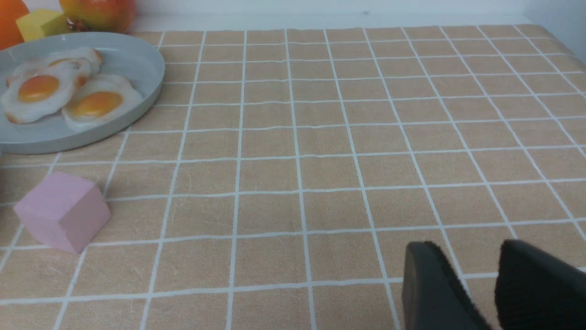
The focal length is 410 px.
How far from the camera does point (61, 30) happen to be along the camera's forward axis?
451 mm

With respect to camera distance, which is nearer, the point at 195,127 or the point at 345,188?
the point at 345,188

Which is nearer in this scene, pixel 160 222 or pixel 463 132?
pixel 160 222

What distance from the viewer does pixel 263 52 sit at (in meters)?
0.464

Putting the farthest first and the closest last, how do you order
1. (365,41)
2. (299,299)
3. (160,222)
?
(365,41) → (160,222) → (299,299)

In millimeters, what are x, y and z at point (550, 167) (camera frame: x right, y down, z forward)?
(196, -4, 329)

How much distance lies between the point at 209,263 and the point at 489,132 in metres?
0.258

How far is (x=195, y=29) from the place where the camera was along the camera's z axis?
50.4cm

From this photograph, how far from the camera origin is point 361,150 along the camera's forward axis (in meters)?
0.342

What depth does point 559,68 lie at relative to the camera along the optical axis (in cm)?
44.2

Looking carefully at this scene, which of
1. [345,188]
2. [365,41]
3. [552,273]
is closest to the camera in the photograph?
[552,273]

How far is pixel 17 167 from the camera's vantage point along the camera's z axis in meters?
0.324

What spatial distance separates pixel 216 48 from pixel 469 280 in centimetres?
35.9

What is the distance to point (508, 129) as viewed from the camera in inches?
14.31

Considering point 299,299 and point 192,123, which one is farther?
point 192,123

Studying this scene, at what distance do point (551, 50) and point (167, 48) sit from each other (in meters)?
0.434

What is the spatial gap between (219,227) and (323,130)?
13.1 cm

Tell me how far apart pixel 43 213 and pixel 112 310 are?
2.81 inches

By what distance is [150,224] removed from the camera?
0.284 meters

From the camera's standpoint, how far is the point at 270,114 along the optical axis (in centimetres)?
37.7

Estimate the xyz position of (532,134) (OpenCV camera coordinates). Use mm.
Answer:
(198, -32, 358)

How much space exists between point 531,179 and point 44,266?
34.5cm

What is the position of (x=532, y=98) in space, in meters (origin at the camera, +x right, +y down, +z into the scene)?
(0.221, -0.071, 0.400)
